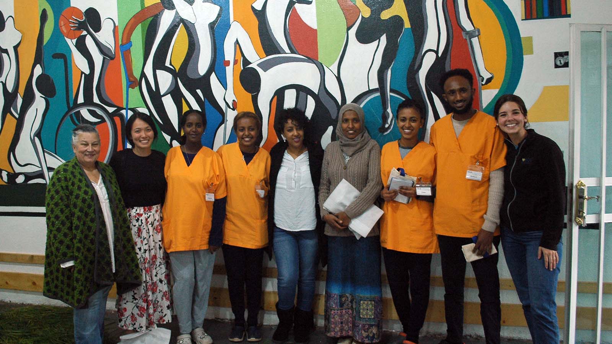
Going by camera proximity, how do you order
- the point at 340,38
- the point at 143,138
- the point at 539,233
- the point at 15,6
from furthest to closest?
the point at 15,6
the point at 340,38
the point at 143,138
the point at 539,233

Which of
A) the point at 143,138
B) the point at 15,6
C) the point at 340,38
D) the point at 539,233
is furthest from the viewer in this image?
the point at 15,6

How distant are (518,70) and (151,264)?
313 cm

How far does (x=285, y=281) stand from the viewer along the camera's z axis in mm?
2787

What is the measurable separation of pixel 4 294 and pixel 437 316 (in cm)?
430

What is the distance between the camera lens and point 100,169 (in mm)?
2477

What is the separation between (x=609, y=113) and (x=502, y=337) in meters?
1.83

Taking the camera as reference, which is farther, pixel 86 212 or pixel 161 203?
pixel 161 203

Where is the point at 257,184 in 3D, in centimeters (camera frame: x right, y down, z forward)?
(-36, 10, 279)

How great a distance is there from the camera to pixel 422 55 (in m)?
2.99

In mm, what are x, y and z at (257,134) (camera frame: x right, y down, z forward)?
(-384, -295, 2896)

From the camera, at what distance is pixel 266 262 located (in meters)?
3.28

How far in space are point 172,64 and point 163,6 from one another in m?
0.54

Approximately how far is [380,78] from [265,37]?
108 centimetres

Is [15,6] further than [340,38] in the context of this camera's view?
Yes

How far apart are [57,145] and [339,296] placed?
10.3 ft

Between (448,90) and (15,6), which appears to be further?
(15,6)

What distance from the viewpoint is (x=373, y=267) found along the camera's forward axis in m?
2.67

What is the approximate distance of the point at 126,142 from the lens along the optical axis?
361 centimetres

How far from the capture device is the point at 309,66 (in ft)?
10.4

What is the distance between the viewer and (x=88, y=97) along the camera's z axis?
3607 millimetres

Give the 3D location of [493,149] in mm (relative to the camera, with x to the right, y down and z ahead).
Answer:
(1178, -144, 2307)

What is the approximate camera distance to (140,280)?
8.38 feet
